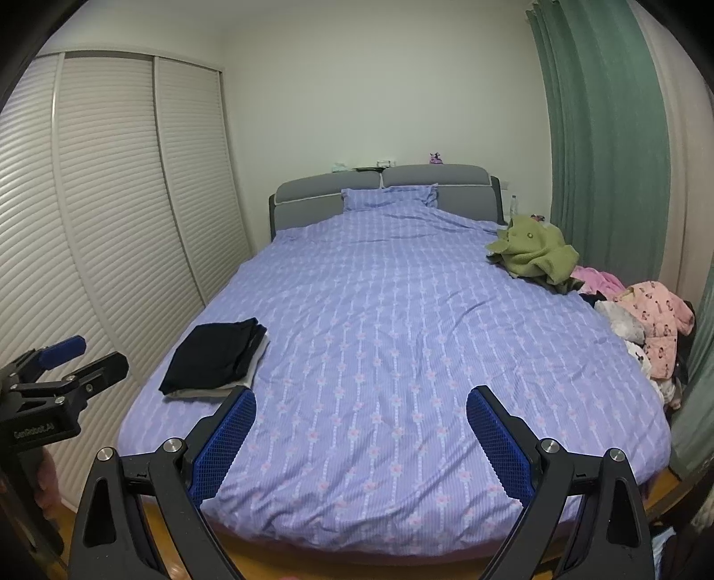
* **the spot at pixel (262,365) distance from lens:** 30.9 inches
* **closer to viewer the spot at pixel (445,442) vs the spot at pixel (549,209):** The spot at pixel (445,442)
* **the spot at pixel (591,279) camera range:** 51.9 inches
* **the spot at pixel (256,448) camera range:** 21.8 inches
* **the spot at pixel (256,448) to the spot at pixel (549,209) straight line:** 110.5 inches
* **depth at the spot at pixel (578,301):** 32.7 inches
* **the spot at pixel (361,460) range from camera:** 20.4 inches
